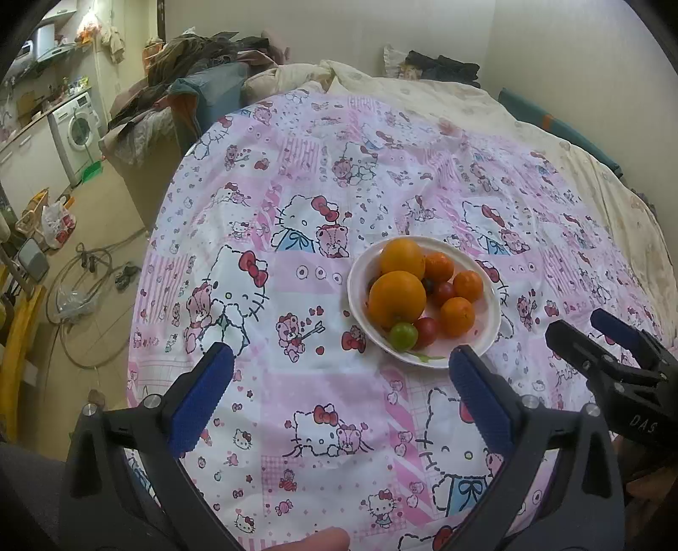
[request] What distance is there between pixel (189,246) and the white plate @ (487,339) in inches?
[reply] 16
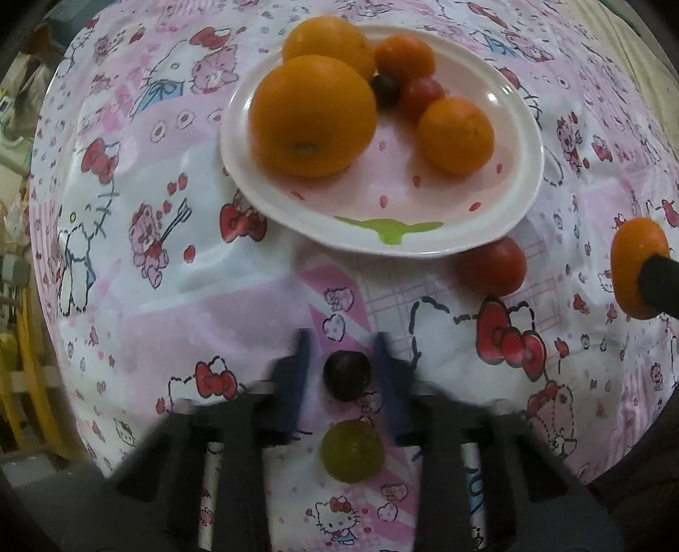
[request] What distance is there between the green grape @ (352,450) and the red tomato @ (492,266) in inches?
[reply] 4
